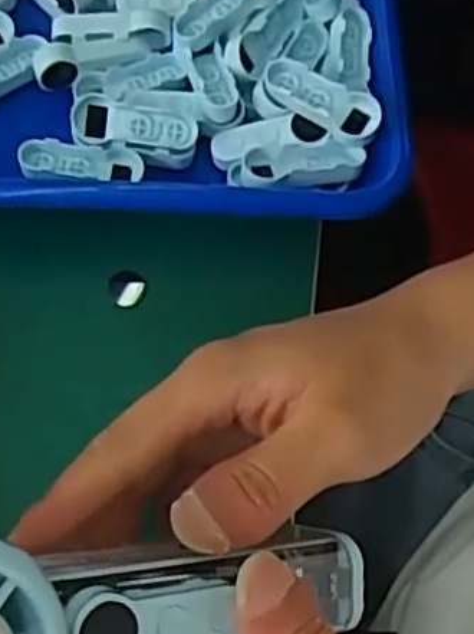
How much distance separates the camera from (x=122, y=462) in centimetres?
22.9

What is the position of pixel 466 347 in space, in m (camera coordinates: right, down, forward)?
(0.065, 0.010, 0.252)

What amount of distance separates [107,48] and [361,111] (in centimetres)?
10.8

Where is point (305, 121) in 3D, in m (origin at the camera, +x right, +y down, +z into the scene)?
(0.027, -0.077, 0.368)

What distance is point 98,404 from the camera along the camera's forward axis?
1.143 ft

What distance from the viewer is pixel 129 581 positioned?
0.682 feet

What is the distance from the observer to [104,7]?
0.383 meters

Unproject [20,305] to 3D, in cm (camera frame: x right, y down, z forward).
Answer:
(-8.8, -0.4, 35.1)

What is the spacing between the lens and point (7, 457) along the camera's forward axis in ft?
1.111

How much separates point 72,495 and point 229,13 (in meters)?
0.233

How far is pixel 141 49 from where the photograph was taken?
0.380m

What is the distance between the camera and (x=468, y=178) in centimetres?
80.0

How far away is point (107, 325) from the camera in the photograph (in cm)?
35.4

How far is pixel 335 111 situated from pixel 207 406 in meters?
0.173

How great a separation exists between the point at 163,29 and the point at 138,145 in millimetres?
54

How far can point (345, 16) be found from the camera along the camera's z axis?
1.276ft

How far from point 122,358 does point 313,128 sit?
0.397 feet

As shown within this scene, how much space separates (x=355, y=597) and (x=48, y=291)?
17.9cm
